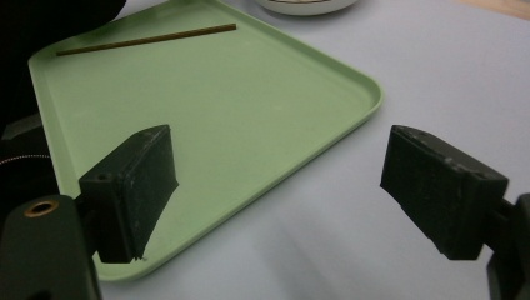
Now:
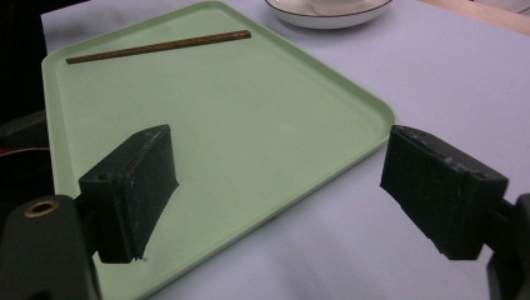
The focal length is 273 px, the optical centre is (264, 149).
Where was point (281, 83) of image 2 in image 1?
[271, 67]
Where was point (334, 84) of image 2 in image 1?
[321, 65]
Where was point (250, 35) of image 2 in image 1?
[236, 27]
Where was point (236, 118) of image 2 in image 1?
[230, 101]
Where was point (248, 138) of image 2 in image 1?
[243, 118]
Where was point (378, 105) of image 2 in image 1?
[362, 81]
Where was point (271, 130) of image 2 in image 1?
[265, 110]
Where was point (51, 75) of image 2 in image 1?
[42, 72]
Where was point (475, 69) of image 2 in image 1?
[450, 45]
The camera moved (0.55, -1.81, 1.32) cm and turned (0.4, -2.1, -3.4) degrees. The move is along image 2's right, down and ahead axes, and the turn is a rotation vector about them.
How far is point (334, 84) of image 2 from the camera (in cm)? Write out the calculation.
Same point in image 1: (321, 65)
Lens distortion: small
Corrected for the turn = (321, 65) rotated by (-0.4, 2.1, 3.4) degrees = (336, 70)
Parallax in y = 70 - 84 = -14 px
Pixels from centre = 70 - 149 = -79 px
Depth = (focal length * move down - pixels from centre * move ahead) / parallax = (273 * (-1.81) - (-79) * 1.32) / (-14) = (-494.13 - (-104.28)) / (-14) = -389.85 / (-14) = 27.8 cm
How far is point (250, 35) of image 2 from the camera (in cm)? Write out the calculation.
Same point in image 1: (236, 27)
Lens distortion: small
Corrected for the turn = (236, 27) rotated by (-0.4, 2.1, 3.4) degrees = (253, 28)
Parallax in y = 28 - 35 = -7 px, too small to triangulate
Depth ~ 35.5 cm
